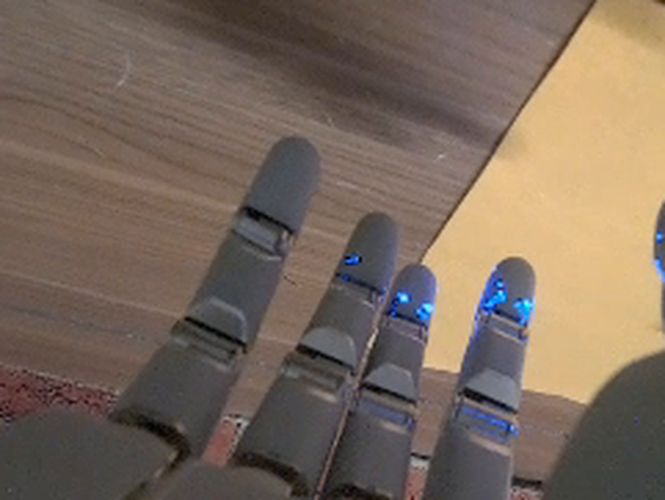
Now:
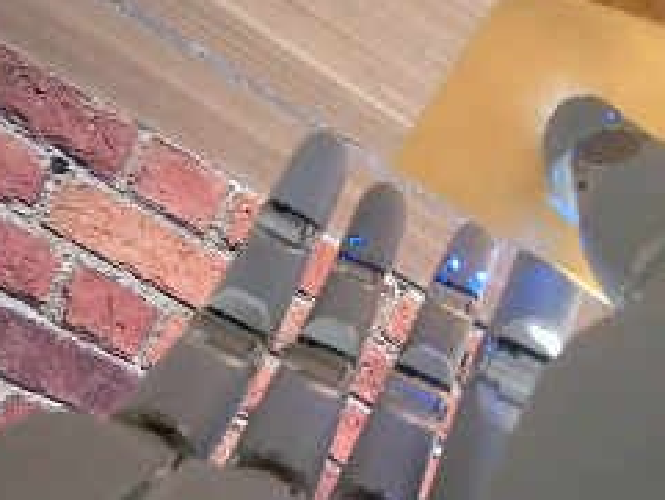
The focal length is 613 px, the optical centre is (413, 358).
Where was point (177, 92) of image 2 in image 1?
hidden
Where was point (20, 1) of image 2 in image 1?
[54, 347]
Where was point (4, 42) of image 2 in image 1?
[36, 372]
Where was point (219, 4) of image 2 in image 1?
hidden
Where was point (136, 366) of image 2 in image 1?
out of view
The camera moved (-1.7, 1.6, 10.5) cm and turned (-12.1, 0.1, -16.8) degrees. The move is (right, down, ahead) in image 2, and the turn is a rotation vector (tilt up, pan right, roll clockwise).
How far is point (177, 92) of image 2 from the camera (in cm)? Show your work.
In image 1: hidden, so can't triangulate
Depth ≈ 48.1 cm
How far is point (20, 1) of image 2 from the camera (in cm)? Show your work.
In image 1: (54, 347)
Lens distortion: small, but non-square pixels can throw off triangulation
Depth ≈ 45.8 cm
